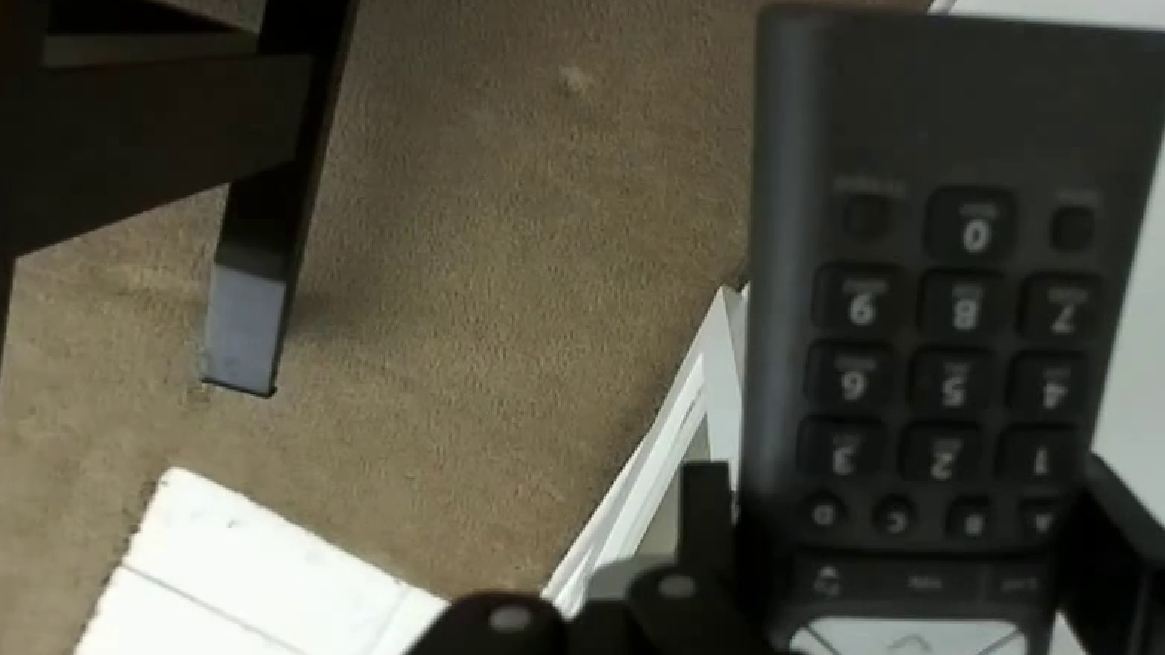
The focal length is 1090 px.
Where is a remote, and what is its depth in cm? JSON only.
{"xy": [958, 133], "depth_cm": 12.4}
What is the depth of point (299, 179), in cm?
105.3
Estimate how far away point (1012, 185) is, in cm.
12.6
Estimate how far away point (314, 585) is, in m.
1.344
